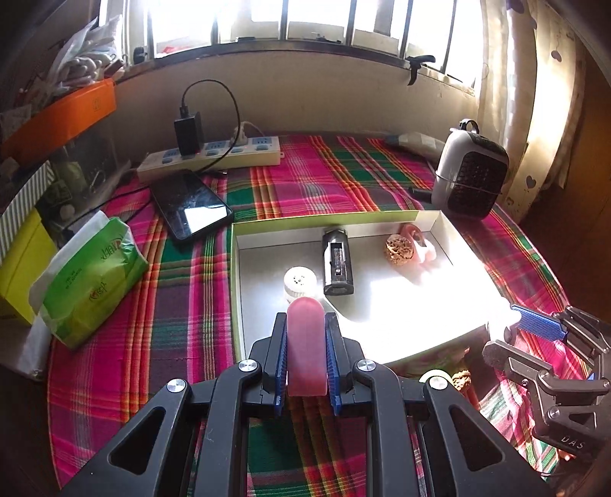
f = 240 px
Tell which is farther away: the spot at pixel (367, 122) or the spot at pixel (497, 353). -> The spot at pixel (367, 122).
The spot at pixel (283, 98) is how far from the camera? -> Roughly 41.0 cm.
Which is the closer of the two, the spot at pixel (366, 197) or the spot at pixel (425, 254)? -> The spot at pixel (425, 254).
How much distance separates the camera from the spot at pixel (305, 172)? -> Roughly 34.9 cm.
